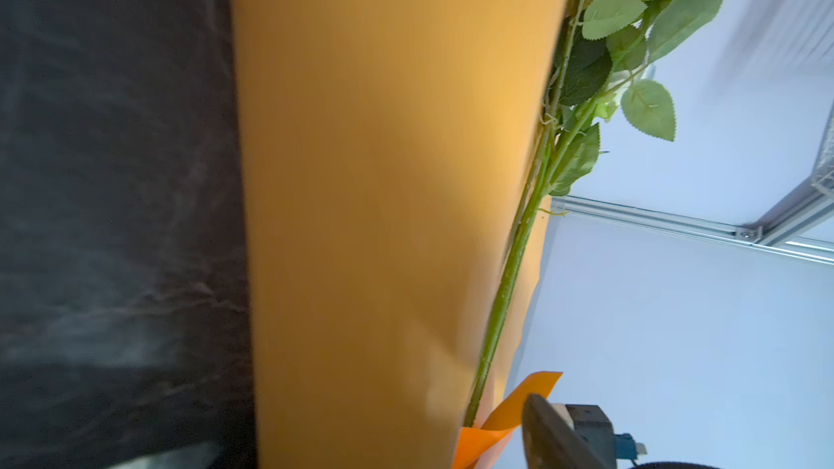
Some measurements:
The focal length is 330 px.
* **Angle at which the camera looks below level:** 26°
